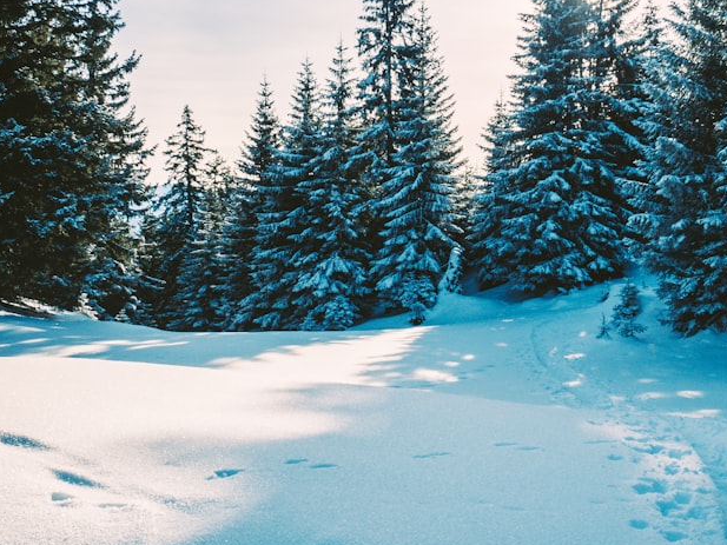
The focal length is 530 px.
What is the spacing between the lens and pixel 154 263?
4561 cm

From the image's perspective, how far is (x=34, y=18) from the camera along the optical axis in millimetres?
14706

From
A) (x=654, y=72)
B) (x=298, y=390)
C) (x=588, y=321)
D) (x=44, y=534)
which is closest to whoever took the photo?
(x=44, y=534)

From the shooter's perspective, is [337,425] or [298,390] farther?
[298,390]

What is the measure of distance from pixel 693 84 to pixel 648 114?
1609 millimetres

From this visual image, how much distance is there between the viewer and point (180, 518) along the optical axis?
3.67m

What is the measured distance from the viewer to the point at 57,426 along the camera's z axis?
499 cm

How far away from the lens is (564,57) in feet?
67.6

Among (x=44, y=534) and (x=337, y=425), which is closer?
(x=44, y=534)

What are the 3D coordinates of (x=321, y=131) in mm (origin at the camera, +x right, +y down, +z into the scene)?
(-1869, -6777, 25299)

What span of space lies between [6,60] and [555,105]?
58.3ft

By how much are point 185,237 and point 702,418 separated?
41084 mm

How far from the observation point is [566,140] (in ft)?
66.4

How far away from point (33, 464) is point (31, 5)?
46.9 feet

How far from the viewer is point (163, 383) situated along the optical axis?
7184 millimetres

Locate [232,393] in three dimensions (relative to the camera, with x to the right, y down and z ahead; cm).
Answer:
(-158, 150, 708)

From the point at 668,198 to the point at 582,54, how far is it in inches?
433

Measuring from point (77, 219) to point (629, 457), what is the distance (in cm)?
1331

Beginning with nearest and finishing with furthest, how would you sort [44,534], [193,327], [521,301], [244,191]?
[44,534] < [521,301] < [244,191] < [193,327]

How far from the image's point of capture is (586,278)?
19858 millimetres

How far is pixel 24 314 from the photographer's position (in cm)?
1436

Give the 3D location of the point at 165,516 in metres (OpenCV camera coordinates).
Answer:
(-1.22, 1.53, 3.69)

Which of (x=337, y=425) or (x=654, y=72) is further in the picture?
(x=654, y=72)
